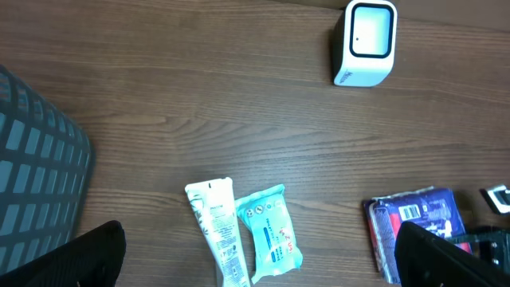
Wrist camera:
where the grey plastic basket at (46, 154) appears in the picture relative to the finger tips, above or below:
above
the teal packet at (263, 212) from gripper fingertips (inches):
12
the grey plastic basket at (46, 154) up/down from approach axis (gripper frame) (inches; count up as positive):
-2
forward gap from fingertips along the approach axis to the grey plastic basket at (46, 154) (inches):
6
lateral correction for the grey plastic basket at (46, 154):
left
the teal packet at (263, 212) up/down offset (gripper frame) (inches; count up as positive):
-7
